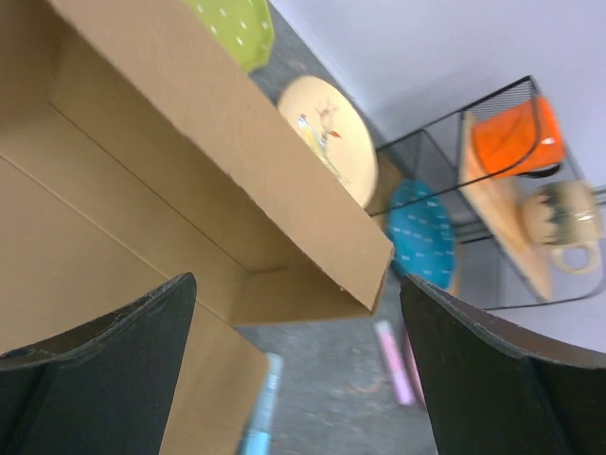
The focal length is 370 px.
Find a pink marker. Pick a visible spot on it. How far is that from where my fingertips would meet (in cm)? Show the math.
Where the fingertips would meet: pixel (296, 280), depth ≈ 14.9 cm
Pink marker: pixel (390, 350), depth ≈ 52.1 cm
Forward = object depth - fingertip depth = 52.1 - 14.9 = 37.2 cm
Right of the fingertips ≈ 12.8 cm
Down from the fingertips ≈ 15.1 cm
Straight-line distance = √(forward² + right² + down²) = √(37.2² + 12.8² + 15.1²) = 42.1 cm
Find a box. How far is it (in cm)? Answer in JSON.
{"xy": [150, 166], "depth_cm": 31.4}
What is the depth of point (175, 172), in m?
0.306
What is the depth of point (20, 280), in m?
0.262
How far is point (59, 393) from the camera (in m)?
0.065
